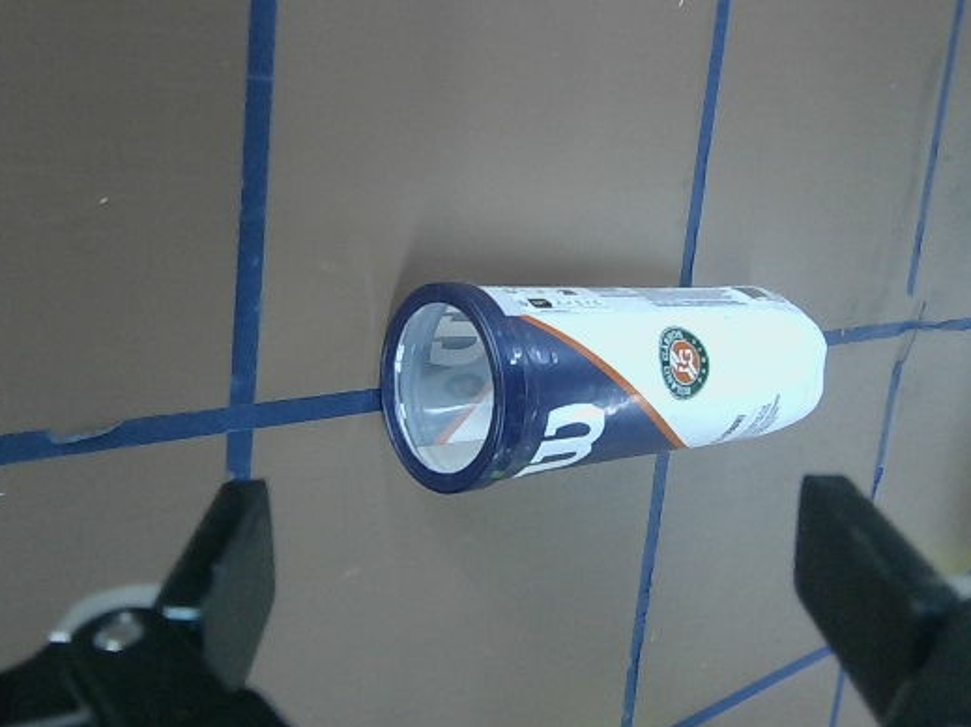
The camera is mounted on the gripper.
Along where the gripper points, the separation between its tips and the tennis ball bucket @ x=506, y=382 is 13 cm.
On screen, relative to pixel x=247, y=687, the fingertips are higher.
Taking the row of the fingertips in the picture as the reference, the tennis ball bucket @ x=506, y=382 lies above it.
